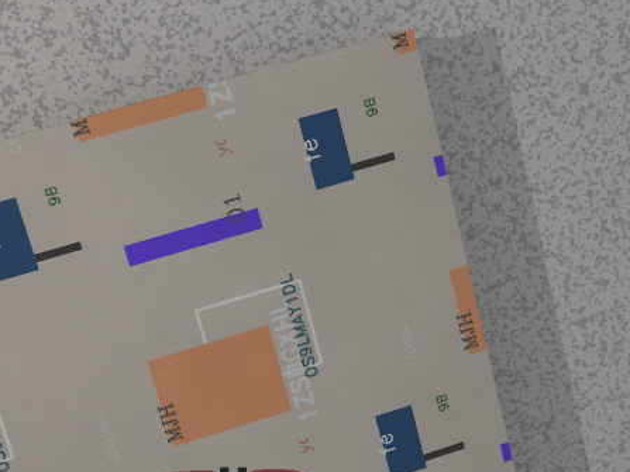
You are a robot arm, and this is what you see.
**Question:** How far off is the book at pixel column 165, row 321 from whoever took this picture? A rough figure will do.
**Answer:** 202 mm

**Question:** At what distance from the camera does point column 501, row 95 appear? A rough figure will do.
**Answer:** 222 mm

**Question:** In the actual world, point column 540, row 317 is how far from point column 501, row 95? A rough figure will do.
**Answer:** 62 mm

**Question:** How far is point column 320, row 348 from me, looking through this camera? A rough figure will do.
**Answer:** 211 mm

